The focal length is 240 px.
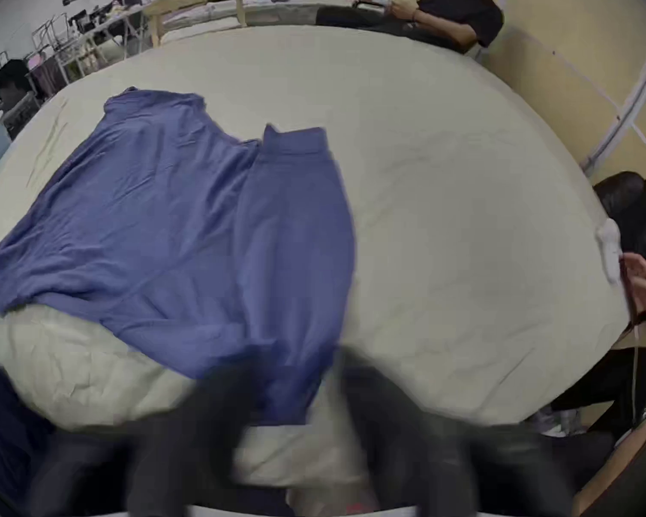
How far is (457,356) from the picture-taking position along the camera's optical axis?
194 mm

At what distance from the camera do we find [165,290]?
0.626ft

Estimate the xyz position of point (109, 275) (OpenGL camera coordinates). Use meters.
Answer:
(-0.224, -0.023, -0.191)

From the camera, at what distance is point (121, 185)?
0.24m

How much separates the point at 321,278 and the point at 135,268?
0.19 metres

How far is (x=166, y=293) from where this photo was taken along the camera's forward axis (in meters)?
0.19

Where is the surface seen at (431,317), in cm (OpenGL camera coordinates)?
(10.0, -5.5, -20.8)

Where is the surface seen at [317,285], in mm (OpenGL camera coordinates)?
(-4, -24, -211)

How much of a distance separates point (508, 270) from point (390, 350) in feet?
0.59

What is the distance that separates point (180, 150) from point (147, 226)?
0.13 metres

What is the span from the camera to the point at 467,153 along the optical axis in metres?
0.32

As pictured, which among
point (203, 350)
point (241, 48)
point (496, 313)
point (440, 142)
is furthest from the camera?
point (241, 48)

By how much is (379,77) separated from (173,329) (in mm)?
564

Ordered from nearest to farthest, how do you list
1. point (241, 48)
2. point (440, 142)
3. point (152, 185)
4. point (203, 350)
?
point (203, 350) < point (152, 185) < point (440, 142) < point (241, 48)

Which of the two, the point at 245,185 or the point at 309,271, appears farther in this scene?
the point at 245,185

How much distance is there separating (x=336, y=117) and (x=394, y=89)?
0.18 m

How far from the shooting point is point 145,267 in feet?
0.65

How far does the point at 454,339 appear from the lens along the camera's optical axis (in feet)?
0.66

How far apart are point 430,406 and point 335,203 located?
0.712 ft

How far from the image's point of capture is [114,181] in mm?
247

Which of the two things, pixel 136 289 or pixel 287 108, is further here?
pixel 287 108

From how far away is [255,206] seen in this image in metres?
0.24

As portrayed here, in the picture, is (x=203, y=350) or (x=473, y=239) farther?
(x=473, y=239)
